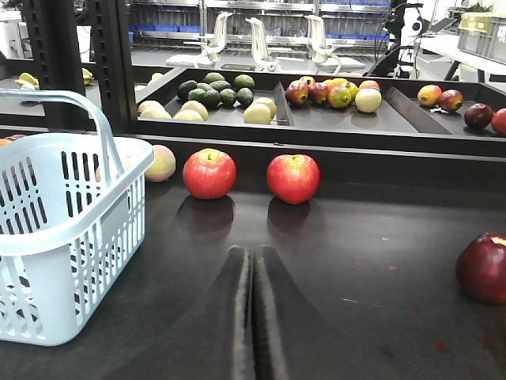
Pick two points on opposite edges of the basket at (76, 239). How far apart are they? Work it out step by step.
Real size ~ 25.3 cm
Endpoints: (76, 94), (76, 335)
Size in pixels = 335 - 94 = 241 px
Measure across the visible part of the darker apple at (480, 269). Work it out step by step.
Real size ~ 8.1 cm
Endpoints: (480, 236), (480, 301)
Size in pixels = 301 - 236 = 65 px
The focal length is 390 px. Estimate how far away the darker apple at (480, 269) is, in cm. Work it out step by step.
Distance = focal length * real size / size in pixels = 390 * 8.1 / 65 = 48.6 cm
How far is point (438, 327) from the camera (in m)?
0.46
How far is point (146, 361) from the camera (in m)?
0.06
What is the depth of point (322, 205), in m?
0.73
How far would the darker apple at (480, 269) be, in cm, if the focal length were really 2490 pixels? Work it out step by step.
Distance = focal length * real size / size in pixels = 2490 * 8.1 / 65 = 310.3 cm
